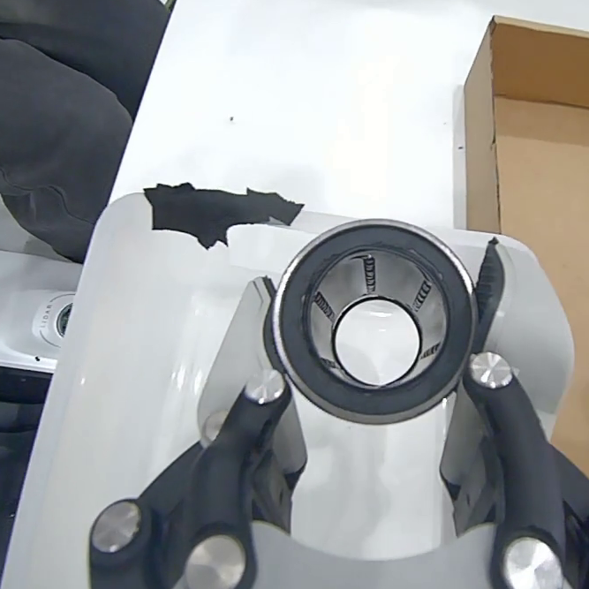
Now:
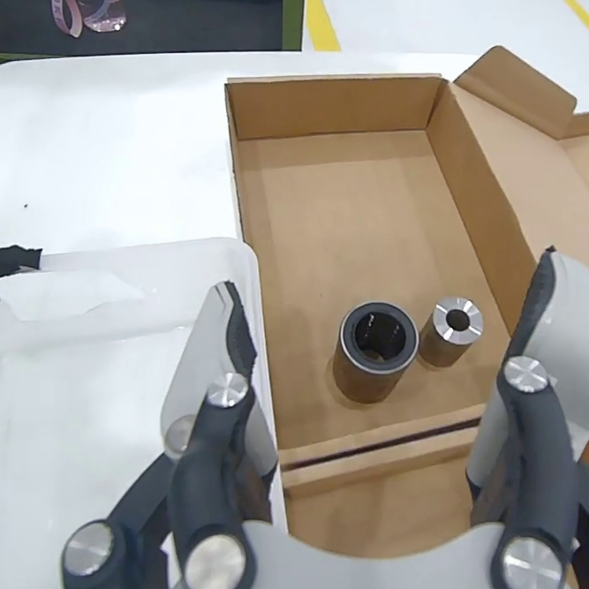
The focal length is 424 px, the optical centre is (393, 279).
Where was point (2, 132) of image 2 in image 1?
[212, 23]
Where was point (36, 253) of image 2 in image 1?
[296, 208]
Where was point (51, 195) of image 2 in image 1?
[259, 111]
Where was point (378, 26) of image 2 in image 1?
out of view
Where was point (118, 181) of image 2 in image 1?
[332, 111]
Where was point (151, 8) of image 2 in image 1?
out of view
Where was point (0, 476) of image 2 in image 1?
[174, 430]
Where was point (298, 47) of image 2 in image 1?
out of view
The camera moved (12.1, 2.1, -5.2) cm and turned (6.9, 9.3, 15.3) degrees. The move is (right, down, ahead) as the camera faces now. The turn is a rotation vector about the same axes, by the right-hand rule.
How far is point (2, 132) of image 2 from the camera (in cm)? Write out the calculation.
In image 1: (212, 23)
Lens distortion: too large to triangulate
Estimated depth ≈ 38.1 cm
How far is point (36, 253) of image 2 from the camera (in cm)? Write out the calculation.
In image 1: (296, 208)
Lens distortion: too large to triangulate
Estimated depth ≈ 22.7 cm
